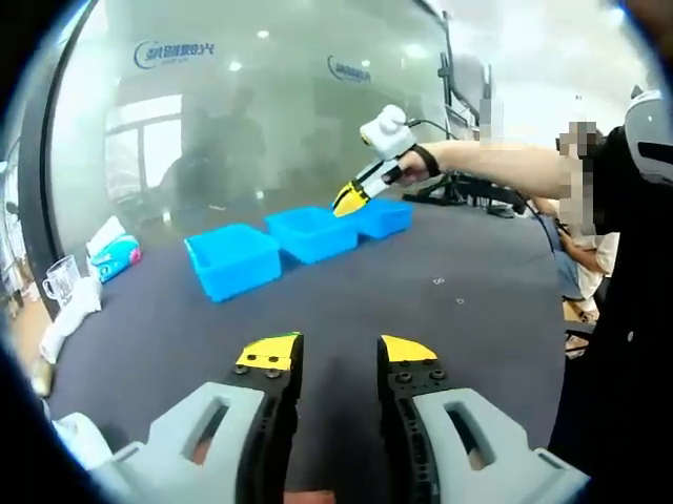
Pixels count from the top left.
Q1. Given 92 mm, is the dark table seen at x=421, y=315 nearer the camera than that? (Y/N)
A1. N

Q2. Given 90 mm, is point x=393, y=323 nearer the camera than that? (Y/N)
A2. N

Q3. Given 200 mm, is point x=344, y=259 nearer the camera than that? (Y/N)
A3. N

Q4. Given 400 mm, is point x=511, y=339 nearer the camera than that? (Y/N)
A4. Y

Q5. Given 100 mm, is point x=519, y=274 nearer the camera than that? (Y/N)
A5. N

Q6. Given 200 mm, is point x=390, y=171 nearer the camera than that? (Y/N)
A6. N

